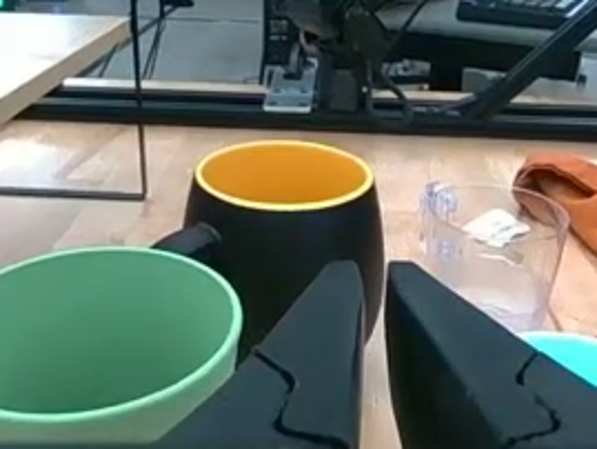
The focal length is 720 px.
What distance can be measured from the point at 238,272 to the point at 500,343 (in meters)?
0.246

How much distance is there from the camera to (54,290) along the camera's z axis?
23.7cm

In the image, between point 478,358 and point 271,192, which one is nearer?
point 478,358

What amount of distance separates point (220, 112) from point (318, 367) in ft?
2.306

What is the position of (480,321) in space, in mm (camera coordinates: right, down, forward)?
(21, 11, 85)

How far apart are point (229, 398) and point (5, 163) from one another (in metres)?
0.641

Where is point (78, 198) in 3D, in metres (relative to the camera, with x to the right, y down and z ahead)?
(-0.177, -0.021, 0.582)

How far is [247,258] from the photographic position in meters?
0.317

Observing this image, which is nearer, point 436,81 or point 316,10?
point 316,10

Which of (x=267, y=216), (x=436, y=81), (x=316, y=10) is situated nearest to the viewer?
(x=267, y=216)

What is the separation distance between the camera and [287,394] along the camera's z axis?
67mm

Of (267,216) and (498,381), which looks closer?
(498,381)

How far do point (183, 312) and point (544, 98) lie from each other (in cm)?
69.2

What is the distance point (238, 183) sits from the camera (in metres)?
0.376

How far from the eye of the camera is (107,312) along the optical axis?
242mm

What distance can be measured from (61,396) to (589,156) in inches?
24.14

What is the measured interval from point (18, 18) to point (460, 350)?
501mm

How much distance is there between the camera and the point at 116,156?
666 mm

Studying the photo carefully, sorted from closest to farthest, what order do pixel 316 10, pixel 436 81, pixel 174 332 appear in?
pixel 174 332 < pixel 316 10 < pixel 436 81

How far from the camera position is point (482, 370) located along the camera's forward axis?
72 mm

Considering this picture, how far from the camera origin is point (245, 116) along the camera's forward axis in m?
0.756

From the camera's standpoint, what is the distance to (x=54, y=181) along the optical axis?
613mm

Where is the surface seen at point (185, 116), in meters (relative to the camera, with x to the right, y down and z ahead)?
(-0.120, -0.115, 0.762)
